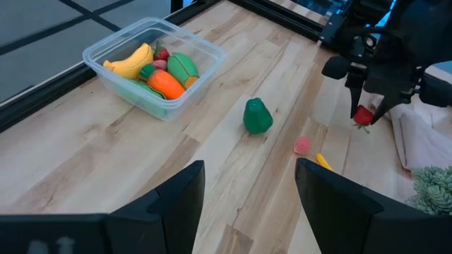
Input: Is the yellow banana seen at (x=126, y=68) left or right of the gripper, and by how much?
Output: Left 17.9 cm.
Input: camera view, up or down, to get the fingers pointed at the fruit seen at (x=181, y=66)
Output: Up.
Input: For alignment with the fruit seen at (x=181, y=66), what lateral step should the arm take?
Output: Left 9.2 cm.
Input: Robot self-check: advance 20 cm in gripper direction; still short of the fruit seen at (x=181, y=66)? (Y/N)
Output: Y.
